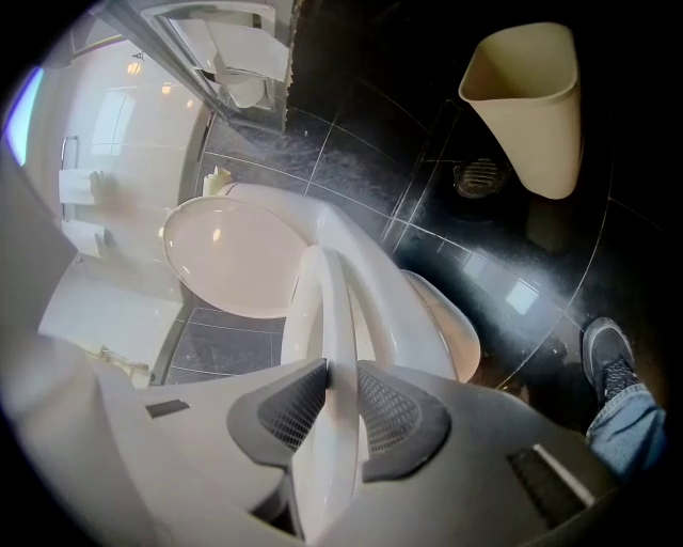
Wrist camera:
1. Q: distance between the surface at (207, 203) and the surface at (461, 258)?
70.7 cm
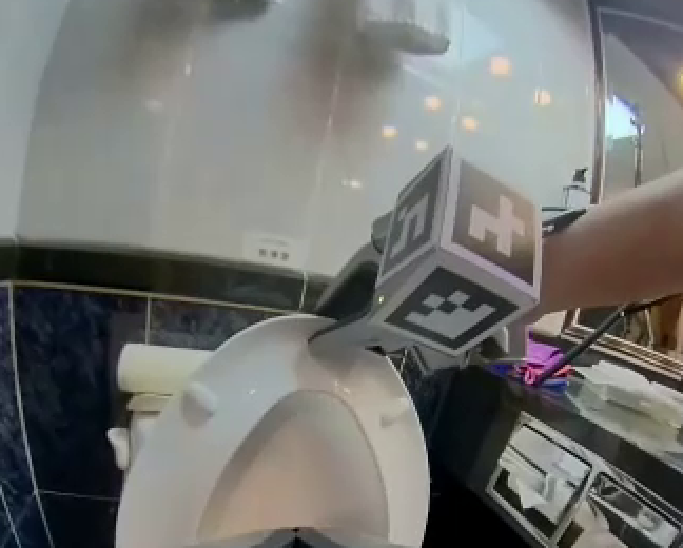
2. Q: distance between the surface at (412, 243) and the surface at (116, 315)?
45.2 cm
